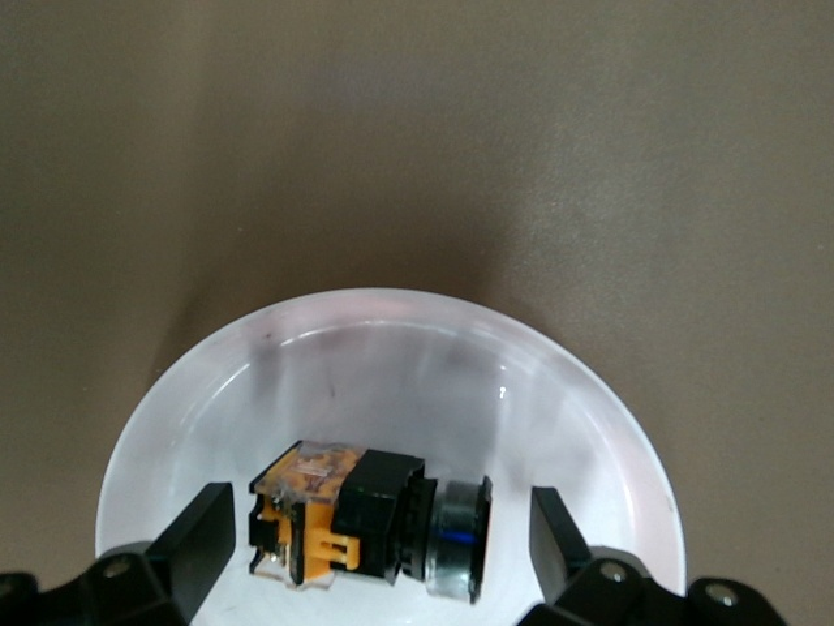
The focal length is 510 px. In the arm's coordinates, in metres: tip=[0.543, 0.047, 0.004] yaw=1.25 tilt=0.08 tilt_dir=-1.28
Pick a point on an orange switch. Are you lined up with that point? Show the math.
Orange switch: at (372, 521)
Where the gripper would land: (386, 498)
Gap right in the image ≈ -0.001 m
Gap up in the image ≈ 0.008 m, ignoring height (the point only appears below the landing spot because of the viewpoint)
Image right, in the arm's axes = (cos(yaw), sin(yaw)) = (cos(1.25), sin(1.25)) = (0.315, 0.949)
Image up, in the arm's axes = (-sin(yaw), cos(yaw)) = (-0.949, 0.315)
Move = gap right × image right + gap up × image up = -0.001 × (0.315, 0.949) + 0.008 × (-0.949, 0.315) = (-0.008, 0.002) m
Target = tip + move = (0.543, 0.047) + (-0.008, 0.002) = (0.535, 0.049) m
Length of the move = √((-0.008)² + 0.002²) = 0.008 m
Lined up (within 0.02 m)? 0.008 < 0.02, so yes
